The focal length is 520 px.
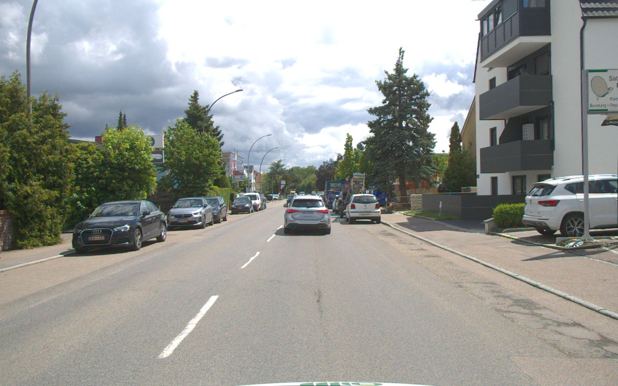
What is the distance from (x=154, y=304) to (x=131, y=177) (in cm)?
1915

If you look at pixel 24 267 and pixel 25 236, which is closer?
pixel 24 267

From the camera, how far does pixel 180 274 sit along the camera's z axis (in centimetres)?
1029

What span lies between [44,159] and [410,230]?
13.7 metres

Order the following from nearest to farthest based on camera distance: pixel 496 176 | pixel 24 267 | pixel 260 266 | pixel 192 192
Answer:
pixel 260 266, pixel 24 267, pixel 496 176, pixel 192 192

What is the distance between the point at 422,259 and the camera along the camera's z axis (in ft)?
41.0

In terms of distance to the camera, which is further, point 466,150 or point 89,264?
point 466,150

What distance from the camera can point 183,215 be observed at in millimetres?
23763

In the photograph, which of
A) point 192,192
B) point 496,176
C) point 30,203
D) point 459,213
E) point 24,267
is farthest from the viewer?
point 192,192

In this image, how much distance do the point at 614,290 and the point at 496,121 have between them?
23861 millimetres

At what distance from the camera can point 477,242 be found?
15.3 metres

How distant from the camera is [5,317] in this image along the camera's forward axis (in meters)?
6.80

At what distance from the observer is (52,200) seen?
54.9 ft

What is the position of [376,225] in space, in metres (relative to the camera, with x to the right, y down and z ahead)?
(3.10, 1.68, 25.84)

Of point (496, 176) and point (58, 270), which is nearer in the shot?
point (58, 270)

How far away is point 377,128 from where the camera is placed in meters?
41.3

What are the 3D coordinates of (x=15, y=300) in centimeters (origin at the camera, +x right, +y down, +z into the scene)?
(-462, 164, 806)

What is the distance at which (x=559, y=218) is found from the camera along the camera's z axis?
45.3 feet

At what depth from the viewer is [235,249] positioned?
1500 cm

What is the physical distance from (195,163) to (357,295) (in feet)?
116

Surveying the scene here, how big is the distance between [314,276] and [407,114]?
1389 inches

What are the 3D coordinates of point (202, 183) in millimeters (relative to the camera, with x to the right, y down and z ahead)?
(-9061, -491, 42305)

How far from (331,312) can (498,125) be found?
25910mm
